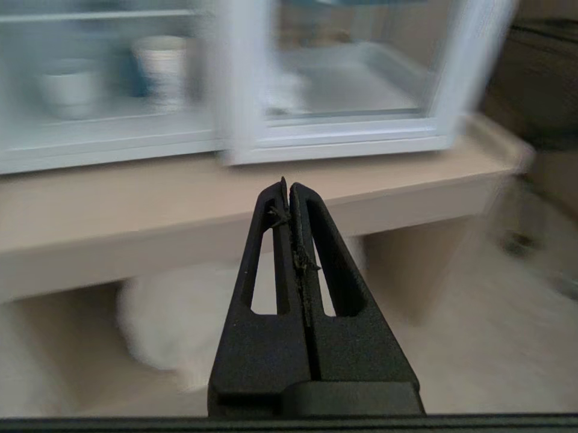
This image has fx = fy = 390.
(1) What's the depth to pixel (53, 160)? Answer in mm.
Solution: Its depth is about 539 mm.
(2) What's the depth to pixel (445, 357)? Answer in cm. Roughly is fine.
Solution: Its depth is about 137 cm.
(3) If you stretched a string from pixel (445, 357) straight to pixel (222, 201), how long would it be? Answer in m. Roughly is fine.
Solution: Roughly 1.15 m in a straight line.
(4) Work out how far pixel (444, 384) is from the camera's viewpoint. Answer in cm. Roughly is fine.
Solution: Somewhere near 130 cm.
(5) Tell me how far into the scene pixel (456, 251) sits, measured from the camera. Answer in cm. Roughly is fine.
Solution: Roughly 83 cm.
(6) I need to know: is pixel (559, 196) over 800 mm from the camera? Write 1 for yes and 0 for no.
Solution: 1
